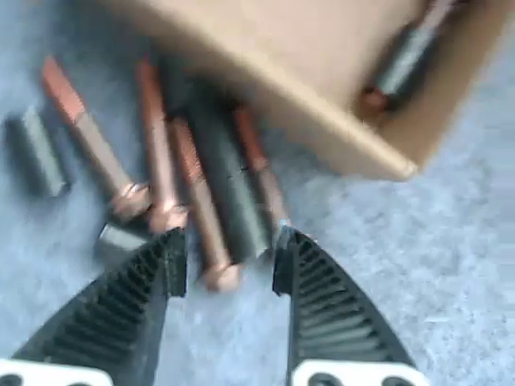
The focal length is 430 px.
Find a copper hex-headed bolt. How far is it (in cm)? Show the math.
Location: (129, 201)
Edges: (51, 57), (139, 214)
Apparent size = sqrt((139 - 51)^2 + (214 - 57)^2) = 180 px
Actual size: about 7.5 cm
Depth = focal length * actual size / apparent size = 430 * 7.5 / 180 = 17.9 cm
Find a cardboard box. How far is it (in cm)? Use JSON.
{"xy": [290, 12], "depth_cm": 19.0}
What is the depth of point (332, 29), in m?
0.192
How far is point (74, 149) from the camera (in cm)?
17.9
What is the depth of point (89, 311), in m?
0.090
